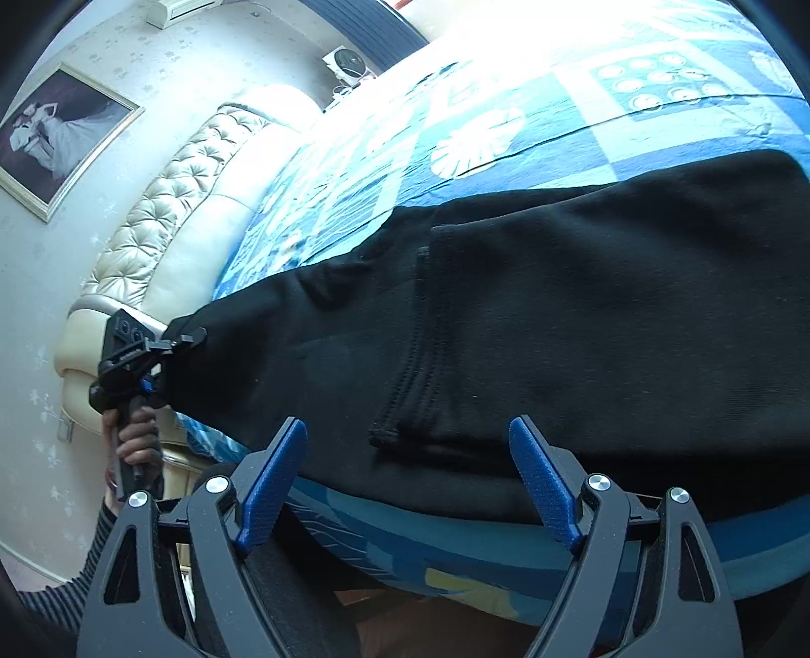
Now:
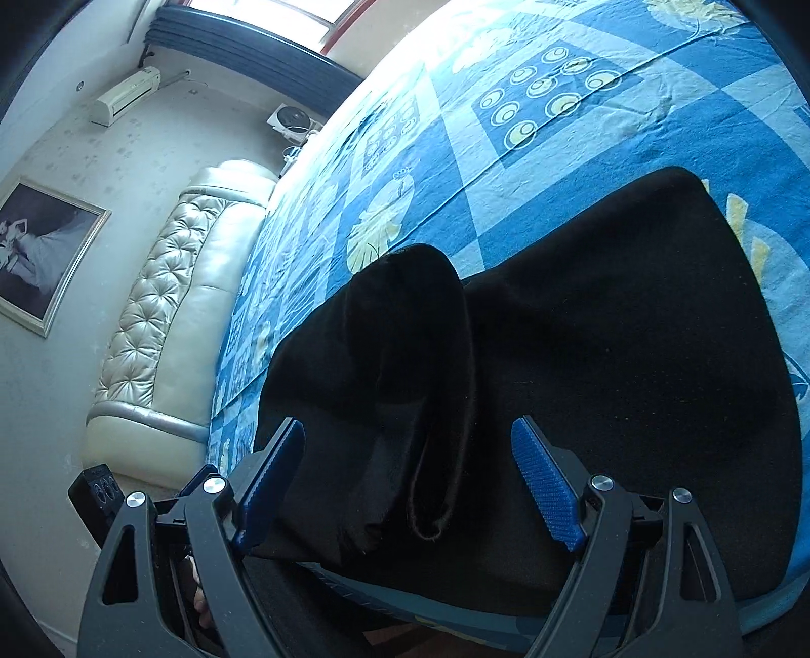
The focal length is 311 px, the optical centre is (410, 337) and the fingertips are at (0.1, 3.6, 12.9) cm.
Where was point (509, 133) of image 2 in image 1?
[634, 99]
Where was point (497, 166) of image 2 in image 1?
[625, 119]
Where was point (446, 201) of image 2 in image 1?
[568, 132]
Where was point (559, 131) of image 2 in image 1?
[683, 111]
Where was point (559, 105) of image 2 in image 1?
[681, 94]
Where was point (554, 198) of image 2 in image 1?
[685, 153]
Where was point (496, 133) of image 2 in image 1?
[620, 96]
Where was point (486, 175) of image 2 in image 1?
[613, 122]
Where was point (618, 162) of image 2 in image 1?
[735, 146]
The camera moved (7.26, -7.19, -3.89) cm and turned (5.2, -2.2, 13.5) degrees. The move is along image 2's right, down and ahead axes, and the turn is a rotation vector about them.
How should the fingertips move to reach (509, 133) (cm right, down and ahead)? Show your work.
Same point in image 1: (634, 99)
Lens distortion: too large to triangulate
Estimated depth: about 21.5 cm
Right of the camera: about 8.5 cm
Down from the camera: about -17.6 cm
Offset = (right, down, depth) - fingertips = (8.5, -17.6, 21.5) - (0.1, 3.6, 12.9) = (8.4, -21.2, 8.6) cm
Between the fingers? no
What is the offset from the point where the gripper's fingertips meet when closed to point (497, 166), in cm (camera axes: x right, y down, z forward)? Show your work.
Same point in image 1: (625, 119)
Lens distortion: too large to triangulate
Estimated depth: about 21.4 cm
Right of the camera: about 6.9 cm
Down from the camera: about -13.6 cm
Offset = (right, down, depth) - fingertips = (6.9, -13.6, 21.4) - (0.1, 3.6, 12.9) = (6.8, -17.2, 8.5) cm
Between the fingers? no
